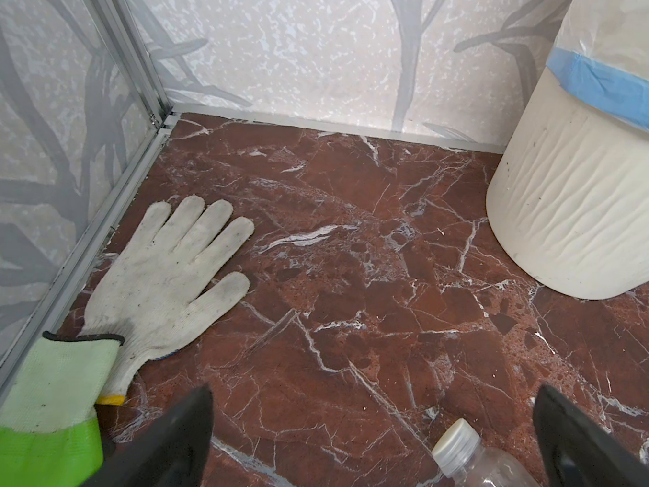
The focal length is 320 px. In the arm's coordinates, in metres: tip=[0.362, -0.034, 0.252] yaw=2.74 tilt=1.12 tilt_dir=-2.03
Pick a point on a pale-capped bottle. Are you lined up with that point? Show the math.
Pale-capped bottle: pixel (476, 470)
Where the gripper would land if it went straight down: (337, 460)
Gap right in the picture: about 0.109 m
Gap up in the picture: about -0.009 m
Picture right, in the arm's axes = (cos(yaw), sin(yaw)) = (cos(2.74), sin(2.74)) = (-0.920, 0.391)
Picture up, in the arm's axes = (-sin(yaw), cos(yaw)) = (-0.391, -0.920)
Move = gap right * picture right + gap up * picture up = 0.109 * (-0.920, 0.391) + (-0.009) * (-0.391, -0.920) = (-0.097, 0.051) m
New position = tip + move = (0.362, -0.034) + (-0.097, 0.051) = (0.265, 0.017) m
Distance to move = sqrt((-0.097)^2 + 0.051^2) = 0.110 m
Lined up (within 0.02 m)? 0.110 >= 0.02, so no
